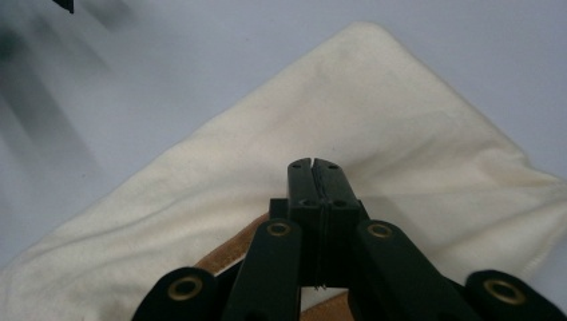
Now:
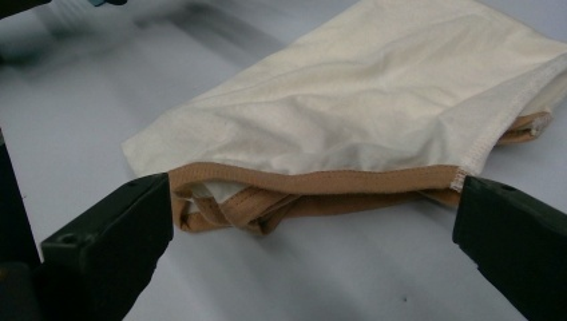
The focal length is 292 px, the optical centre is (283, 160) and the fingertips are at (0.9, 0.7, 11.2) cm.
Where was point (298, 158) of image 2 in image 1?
out of view
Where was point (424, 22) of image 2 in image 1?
[380, 112]
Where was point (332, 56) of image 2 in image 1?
[255, 158]
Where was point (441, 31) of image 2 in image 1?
[400, 137]
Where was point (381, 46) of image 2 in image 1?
[319, 148]
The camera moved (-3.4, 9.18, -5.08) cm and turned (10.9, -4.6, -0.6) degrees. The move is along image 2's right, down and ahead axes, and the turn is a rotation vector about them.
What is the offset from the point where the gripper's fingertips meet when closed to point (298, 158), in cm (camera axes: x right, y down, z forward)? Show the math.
Same point in image 1: out of view, so can't triangulate
Estimated depth ≈ 13.3 cm
Right of the camera = (x - centre x) × depth / focal length = (298 - 283) × 13.3 / 292 = 0.7 cm
Down from the camera = (y - centre y) × depth / focal length = (158 - 160) × 13.3 / 292 = -0.1 cm
From the fingertips = (right, down, depth) - fingertips = (0.7, -0.1, 13.3) - (0.9, 0.7, 11.2) = (-0.2, -0.8, 2.1) cm
Between the fingers? no
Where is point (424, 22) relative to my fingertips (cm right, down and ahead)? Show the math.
Same point in image 1: (380, 112)
Lens distortion: small
Corrected for the turn = (380, 112) rotated by (-10.9, 4.6, 0.6) degrees = (406, 169)
Parallax in y = 169 - 22 = 147 px
Pixels from centre = 169 - 160 = 9 px
Depth = (focal length × move down - pixels from centre × move ahead) / parallax = (292 × 9.18 - 9 × (-5.08)) / 147 = (2680.56 - (-45.72)) / 147 = 2726.28 / 147 = 18.5 cm
Right of the camera ≈ 9.1 cm
Down from the camera ≈ -8.9 cm
From the fingertips = (right, down, depth) - fingertips = (9.1, -8.9, 18.5) - (0.9, 0.7, 11.2) = (8.2, -9.6, 7.3) cm
Between the fingers? no
